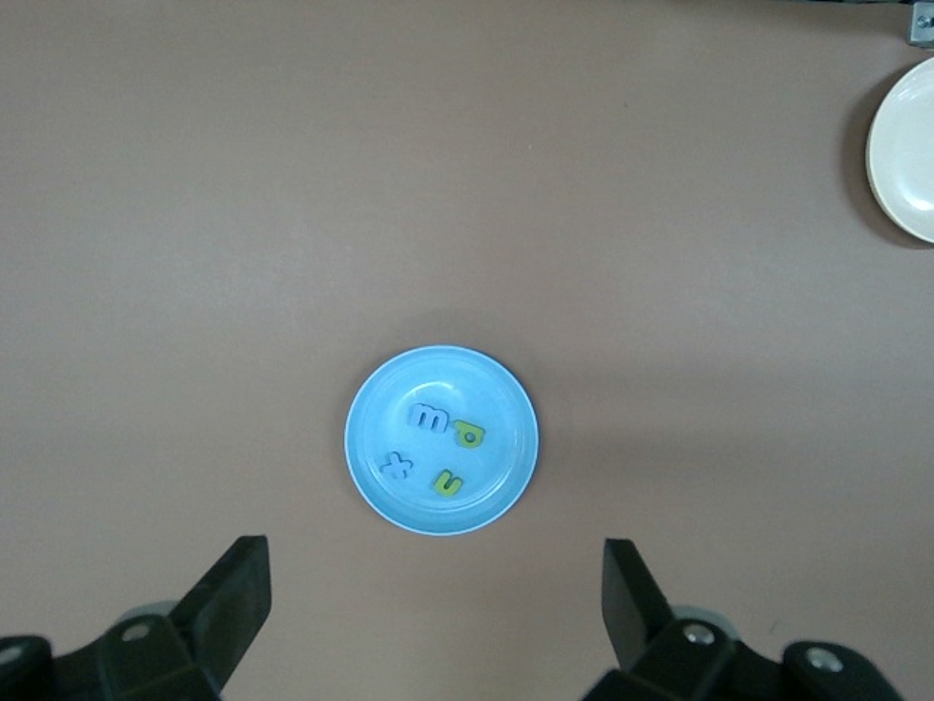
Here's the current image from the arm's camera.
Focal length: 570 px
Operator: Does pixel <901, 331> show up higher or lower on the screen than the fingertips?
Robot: higher
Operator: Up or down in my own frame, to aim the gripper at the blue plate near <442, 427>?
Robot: down
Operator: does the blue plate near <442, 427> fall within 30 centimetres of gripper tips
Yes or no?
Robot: no
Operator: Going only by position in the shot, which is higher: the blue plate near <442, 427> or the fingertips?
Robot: the blue plate near <442, 427>
